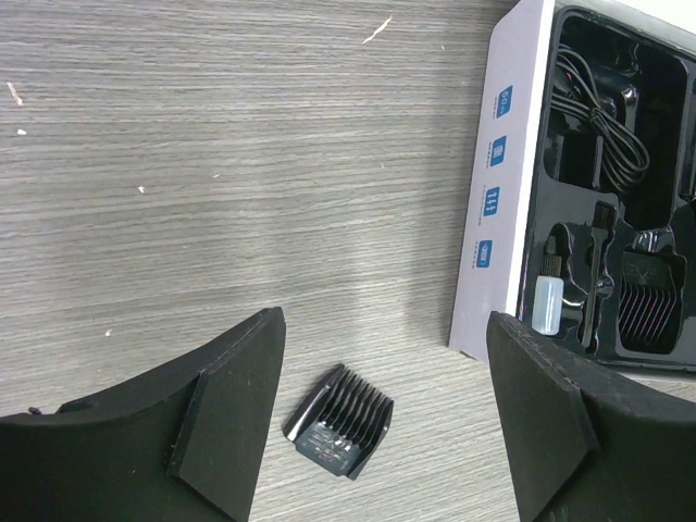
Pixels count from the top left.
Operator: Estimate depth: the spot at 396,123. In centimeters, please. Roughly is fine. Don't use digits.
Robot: twenty-eight centimetres
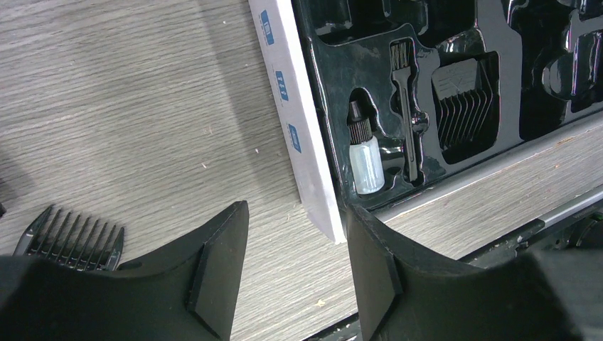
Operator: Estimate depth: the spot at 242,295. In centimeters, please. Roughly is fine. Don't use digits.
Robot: twenty-three centimetres
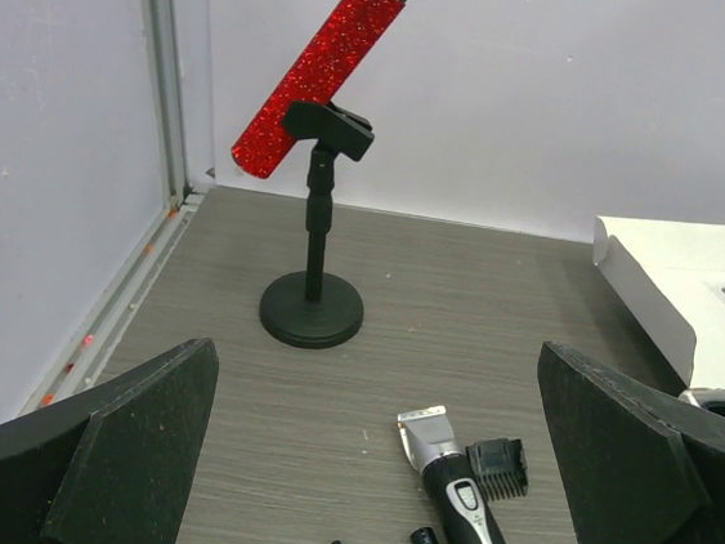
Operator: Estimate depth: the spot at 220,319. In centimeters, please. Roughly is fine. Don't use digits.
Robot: fifty-eight centimetres
